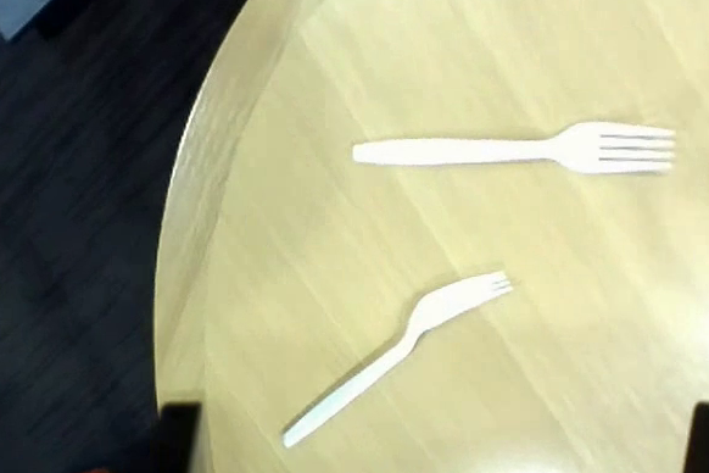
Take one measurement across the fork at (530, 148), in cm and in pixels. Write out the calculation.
Physical size ≈ 16.3 cm
Edges: (353, 148), (673, 148)
Size in pixels = 673 − 353 = 320 px
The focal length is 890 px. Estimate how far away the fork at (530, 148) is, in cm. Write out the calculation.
Distance from the camera = focal length × physical size / size in pixels = 890 × 16.3 / 320 = 45.3 cm
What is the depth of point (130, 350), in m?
1.096
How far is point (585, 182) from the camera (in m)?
0.469
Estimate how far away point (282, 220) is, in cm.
49.2
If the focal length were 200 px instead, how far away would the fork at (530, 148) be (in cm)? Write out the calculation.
Distance from the camera = focal length × physical size / size in pixels = 200 × 16.3 / 320 = 10.2 cm
